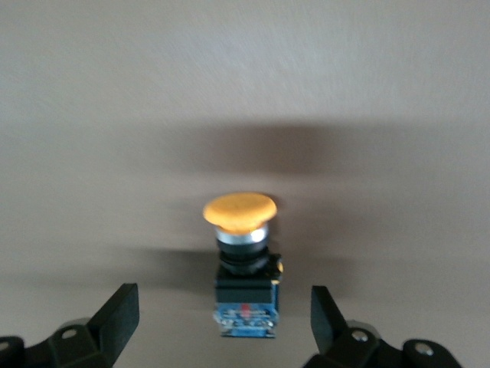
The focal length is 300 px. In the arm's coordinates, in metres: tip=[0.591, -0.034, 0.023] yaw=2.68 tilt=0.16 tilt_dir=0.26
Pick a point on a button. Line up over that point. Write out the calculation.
Button: at (243, 265)
Where the gripper would land: (227, 292)
Error right in the image ≈ 0.008 m
Error up in the image ≈ 0.015 m
Image right, in the arm's axes = (cos(yaw), sin(yaw)) = (cos(2.68), sin(2.68)) = (-0.895, 0.445)
Image up, in the arm's axes = (-sin(yaw), cos(yaw)) = (-0.445, -0.895)
Move = error right × image right + error up × image up = 0.008 × (-0.895, 0.445) + 0.015 × (-0.445, -0.895) = (-0.014, -0.010) m
Target = tip + move = (0.591, -0.034) + (-0.014, -0.010) = (0.577, -0.044) m
Length of the move = √((-0.014)² + (-0.010)²) = 0.017 m
Already lined up (within 0.02 m)? 0.017 < 0.02, so yes
